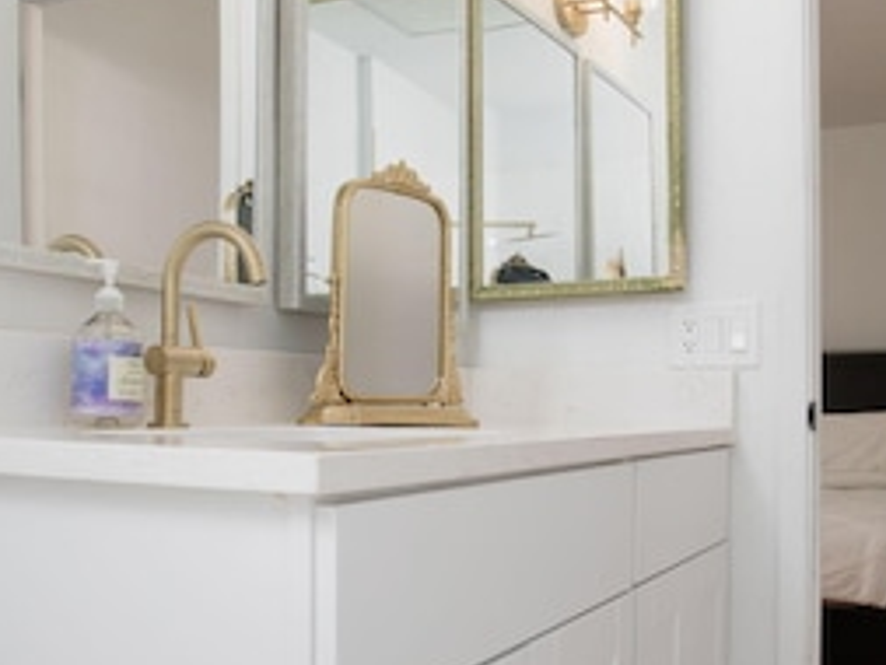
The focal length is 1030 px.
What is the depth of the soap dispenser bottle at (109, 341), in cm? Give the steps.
Edge pixels: (109, 258), (109, 424)
Physical size ≈ 19.5 cm
Size in pixels = 424 − 258 = 166 px
Depth = focal length × physical size ÷ size in pixels = 1030 × 19.5 ÷ 166 = 121.0 cm
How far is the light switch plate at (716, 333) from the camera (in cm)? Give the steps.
Edge pixels: (672, 333), (760, 333)
Physical size ≈ 16.4 cm
Size in pixels = 760 − 672 = 88 px
Depth = focal length × physical size ÷ size in pixels = 1030 × 16.4 ÷ 88 = 192.0 cm
